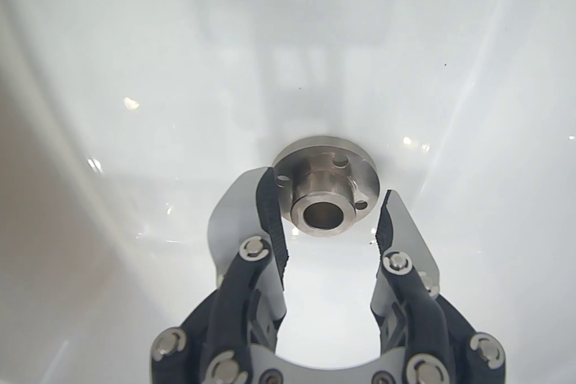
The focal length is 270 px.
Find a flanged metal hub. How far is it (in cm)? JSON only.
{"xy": [325, 180], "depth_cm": 11.8}
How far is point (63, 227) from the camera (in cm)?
12.9
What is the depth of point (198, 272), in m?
0.187
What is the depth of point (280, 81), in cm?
10.5
